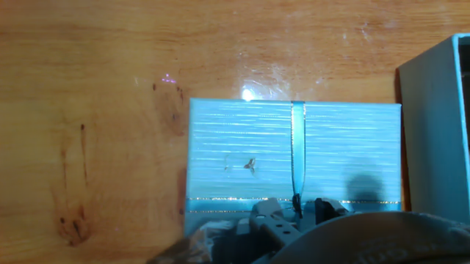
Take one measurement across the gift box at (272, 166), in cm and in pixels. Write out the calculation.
Real size ≈ 14.8 cm
Edge pixels: (188, 166), (399, 166)
Size in the image = 399 - 188 = 211 px
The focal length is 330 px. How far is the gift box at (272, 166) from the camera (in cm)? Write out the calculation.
Depth = focal length · real size / size in the image = 330 · 14.8 / 211 = 23.1 cm
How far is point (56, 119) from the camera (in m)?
0.270
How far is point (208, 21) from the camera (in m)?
0.274
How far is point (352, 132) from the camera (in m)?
0.235
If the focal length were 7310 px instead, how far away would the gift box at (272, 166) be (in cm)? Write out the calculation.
Depth = focal length · real size / size in the image = 7310 · 14.8 / 211 = 512.7 cm
